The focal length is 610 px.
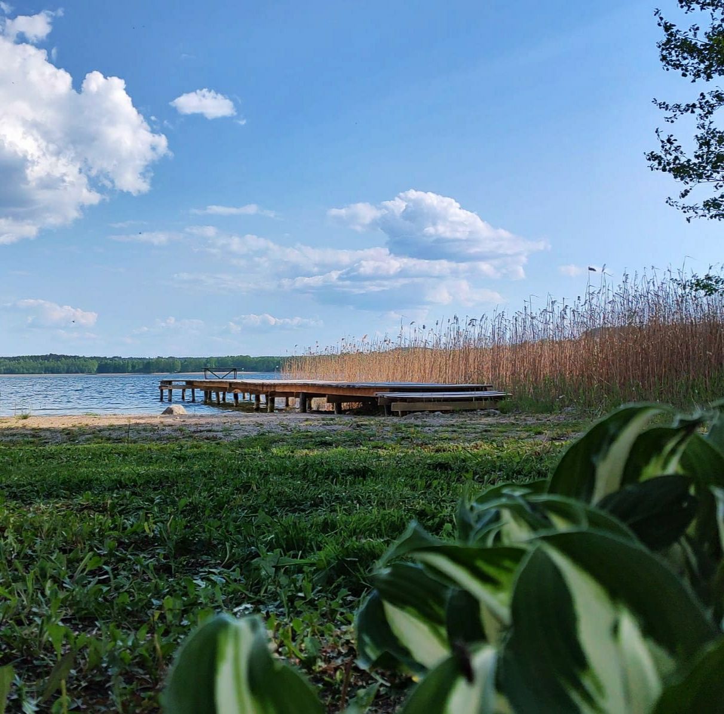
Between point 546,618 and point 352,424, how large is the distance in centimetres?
653

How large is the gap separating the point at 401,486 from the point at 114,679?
176 centimetres

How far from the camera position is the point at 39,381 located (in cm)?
5328

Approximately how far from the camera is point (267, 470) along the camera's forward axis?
313 cm

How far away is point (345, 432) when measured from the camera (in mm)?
5617

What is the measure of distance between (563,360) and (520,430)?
3543mm

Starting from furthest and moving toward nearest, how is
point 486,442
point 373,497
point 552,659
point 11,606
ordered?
1. point 486,442
2. point 373,497
3. point 11,606
4. point 552,659

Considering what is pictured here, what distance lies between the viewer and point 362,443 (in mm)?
4770

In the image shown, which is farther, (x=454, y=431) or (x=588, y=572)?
(x=454, y=431)

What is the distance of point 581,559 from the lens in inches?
11.5

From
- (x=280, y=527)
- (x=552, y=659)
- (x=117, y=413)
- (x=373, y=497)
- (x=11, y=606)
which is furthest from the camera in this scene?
(x=117, y=413)

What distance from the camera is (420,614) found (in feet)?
1.51

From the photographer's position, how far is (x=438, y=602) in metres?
0.45

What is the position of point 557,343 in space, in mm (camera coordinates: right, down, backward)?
(2933, -202, -9156)

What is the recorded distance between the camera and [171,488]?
2.73m

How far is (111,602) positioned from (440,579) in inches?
51.8

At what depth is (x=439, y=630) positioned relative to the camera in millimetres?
457

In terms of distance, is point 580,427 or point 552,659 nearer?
point 552,659

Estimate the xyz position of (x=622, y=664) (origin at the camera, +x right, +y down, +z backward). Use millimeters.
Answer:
(128, 150, -298)

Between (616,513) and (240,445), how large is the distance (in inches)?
173

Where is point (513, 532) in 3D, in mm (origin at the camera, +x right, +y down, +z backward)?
(107, 125, -432)

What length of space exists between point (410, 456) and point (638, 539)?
11.1 feet
